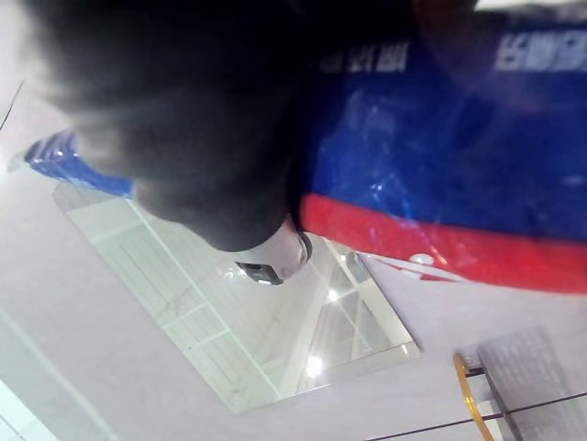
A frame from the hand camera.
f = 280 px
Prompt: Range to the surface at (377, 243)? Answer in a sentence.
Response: The surface at (377, 243) sits about 7.2 cm away.

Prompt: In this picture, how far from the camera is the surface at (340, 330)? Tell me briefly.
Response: 63.6 cm or so.

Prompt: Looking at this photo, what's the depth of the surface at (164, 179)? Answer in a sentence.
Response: It's about 6.9 cm away.

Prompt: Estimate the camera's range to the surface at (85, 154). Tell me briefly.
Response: Estimated at 6.9 cm.

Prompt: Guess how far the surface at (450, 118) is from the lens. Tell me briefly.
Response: Close to 6.3 cm.

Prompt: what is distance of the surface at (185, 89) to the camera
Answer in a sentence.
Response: I'd estimate 5.5 cm.

